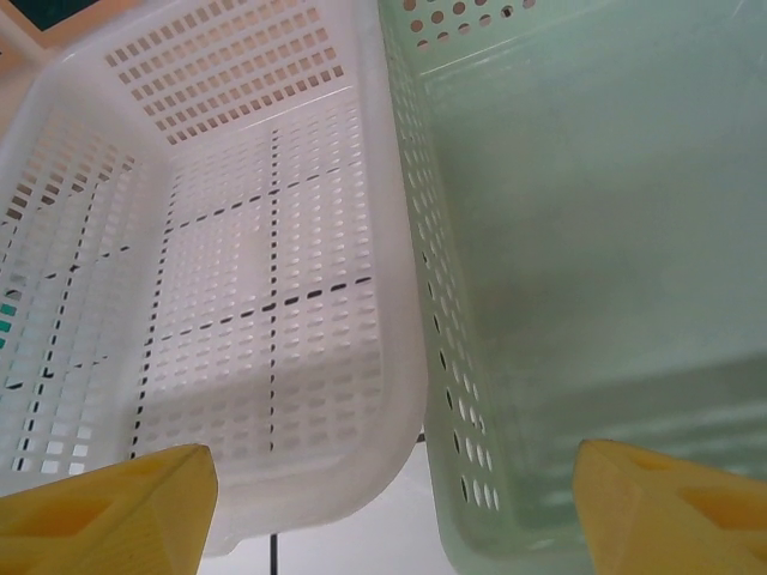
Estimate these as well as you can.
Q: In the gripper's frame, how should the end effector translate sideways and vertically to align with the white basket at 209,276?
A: Left: 12.5cm, then down: 6.5cm
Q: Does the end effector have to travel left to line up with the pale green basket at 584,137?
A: Nope
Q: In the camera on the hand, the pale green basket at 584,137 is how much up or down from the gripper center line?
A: Up: 3.1cm
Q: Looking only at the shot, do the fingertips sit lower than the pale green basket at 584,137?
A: Yep
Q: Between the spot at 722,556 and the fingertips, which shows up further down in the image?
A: The spot at 722,556
